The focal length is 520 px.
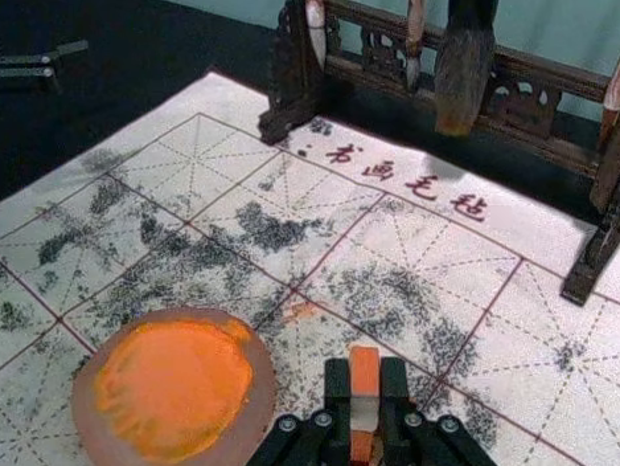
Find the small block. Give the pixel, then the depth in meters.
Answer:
(365, 375), 0.152 meters

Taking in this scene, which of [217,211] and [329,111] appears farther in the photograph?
[329,111]

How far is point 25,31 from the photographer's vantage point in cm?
62.7

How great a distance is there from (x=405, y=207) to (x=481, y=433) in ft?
0.50

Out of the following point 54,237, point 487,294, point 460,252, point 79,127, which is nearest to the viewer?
point 487,294

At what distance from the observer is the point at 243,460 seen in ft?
0.79

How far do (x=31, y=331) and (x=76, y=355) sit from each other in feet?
0.12

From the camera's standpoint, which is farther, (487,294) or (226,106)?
(226,106)

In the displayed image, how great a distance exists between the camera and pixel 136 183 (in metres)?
0.40

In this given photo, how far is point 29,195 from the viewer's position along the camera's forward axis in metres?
0.40

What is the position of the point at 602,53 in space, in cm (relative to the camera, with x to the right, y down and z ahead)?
(21.3, -13.1, 36.0)

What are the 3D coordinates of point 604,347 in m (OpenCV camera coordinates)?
(0.153, 0.059, 0.263)

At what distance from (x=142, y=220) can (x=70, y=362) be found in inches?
4.32

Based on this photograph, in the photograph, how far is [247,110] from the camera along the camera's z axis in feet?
1.49

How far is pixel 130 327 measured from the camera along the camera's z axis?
0.29 m

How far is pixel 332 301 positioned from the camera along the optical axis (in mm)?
305

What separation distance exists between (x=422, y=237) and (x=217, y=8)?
1.381ft

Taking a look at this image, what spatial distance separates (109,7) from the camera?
655 millimetres
